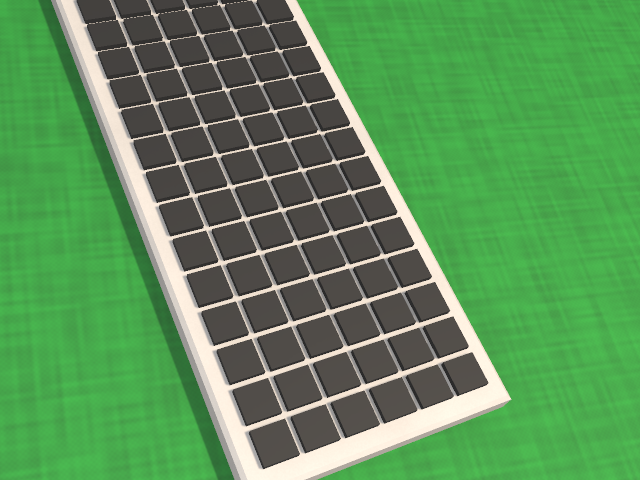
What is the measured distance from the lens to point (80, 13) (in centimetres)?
45.2

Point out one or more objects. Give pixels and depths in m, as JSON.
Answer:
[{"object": "keyboard", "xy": [276, 235], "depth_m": 0.406}]

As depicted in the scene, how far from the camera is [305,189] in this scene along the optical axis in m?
0.424

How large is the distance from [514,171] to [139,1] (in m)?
0.224

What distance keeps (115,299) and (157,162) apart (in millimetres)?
69

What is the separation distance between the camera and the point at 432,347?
1.305ft

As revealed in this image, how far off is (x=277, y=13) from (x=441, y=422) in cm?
24.1

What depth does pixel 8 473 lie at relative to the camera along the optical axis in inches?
13.44

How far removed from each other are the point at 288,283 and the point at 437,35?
21.1 centimetres

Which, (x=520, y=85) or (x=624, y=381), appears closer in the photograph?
(x=624, y=381)

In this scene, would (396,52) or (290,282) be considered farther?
(396,52)

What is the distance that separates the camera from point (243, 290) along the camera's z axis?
15.25 inches

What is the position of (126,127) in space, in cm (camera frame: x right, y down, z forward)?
(-9.4, -5.5, 42.2)

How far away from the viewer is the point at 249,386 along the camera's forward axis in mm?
365

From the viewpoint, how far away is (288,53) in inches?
18.38

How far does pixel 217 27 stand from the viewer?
0.465 metres

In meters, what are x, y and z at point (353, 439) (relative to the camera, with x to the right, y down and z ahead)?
(0.014, 0.084, 0.367)

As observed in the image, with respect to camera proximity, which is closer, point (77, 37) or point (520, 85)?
point (77, 37)
